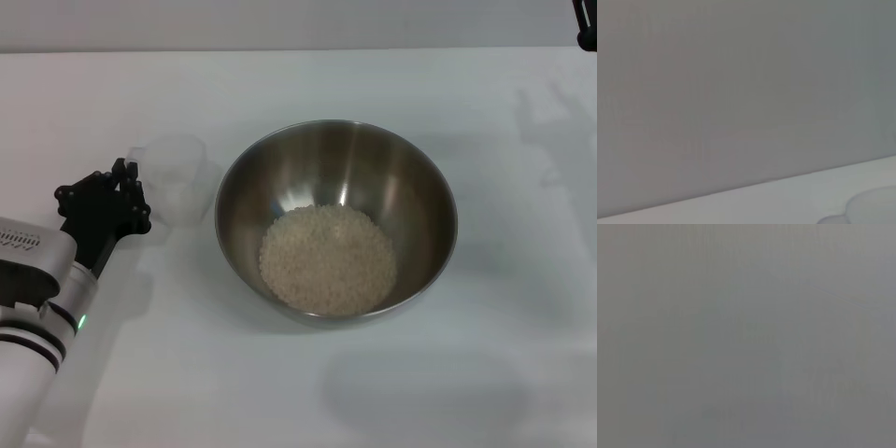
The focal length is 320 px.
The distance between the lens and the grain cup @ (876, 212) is 39 cm.
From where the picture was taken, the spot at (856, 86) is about 45 cm away.
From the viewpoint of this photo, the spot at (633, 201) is 44 cm away.
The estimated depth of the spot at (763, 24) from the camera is 40 cm.
